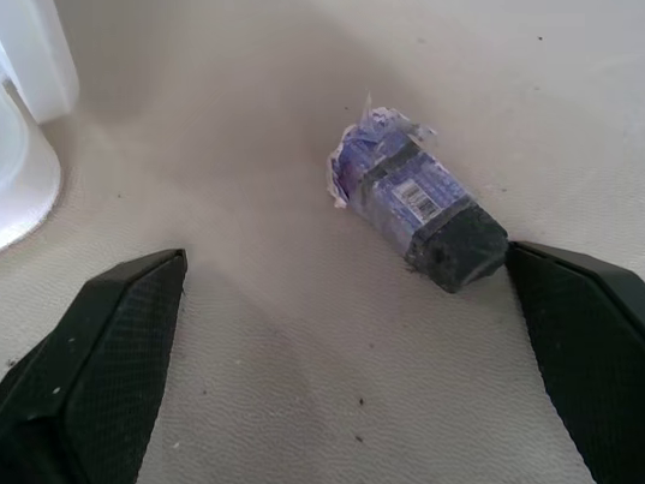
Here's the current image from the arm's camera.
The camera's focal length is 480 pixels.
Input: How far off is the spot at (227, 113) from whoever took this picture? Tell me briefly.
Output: Looks like 123 mm.
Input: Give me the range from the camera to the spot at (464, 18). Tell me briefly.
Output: Around 141 mm.
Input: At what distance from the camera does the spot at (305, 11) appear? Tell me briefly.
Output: Somewhere near 143 mm.
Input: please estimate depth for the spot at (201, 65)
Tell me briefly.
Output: That's 131 mm.
